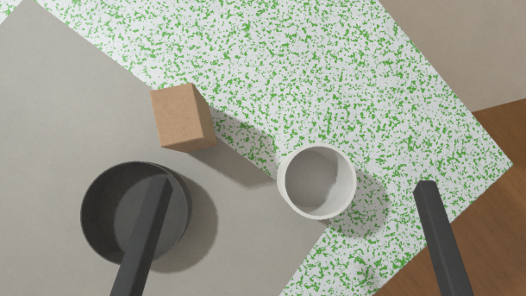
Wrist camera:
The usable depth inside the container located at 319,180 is 6 cm.
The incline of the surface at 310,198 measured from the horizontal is 0°.
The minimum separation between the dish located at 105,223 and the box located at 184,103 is 2 cm.
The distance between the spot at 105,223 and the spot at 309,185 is 20 cm.
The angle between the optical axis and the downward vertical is 4°.
